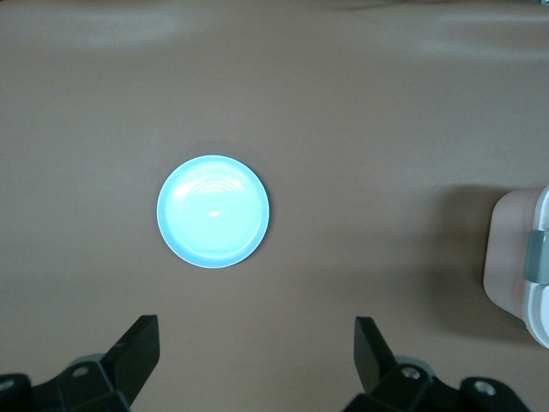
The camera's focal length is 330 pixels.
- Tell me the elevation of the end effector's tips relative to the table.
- Approximately 39.9 cm.
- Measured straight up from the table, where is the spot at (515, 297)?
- Approximately 10.5 cm.
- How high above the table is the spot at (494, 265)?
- Approximately 4.1 cm.
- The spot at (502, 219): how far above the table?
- Approximately 5.0 cm.
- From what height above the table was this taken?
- Approximately 56.3 cm.
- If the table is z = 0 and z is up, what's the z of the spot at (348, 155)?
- Approximately 0.0 cm.
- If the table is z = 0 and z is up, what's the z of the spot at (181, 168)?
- Approximately 1.9 cm.
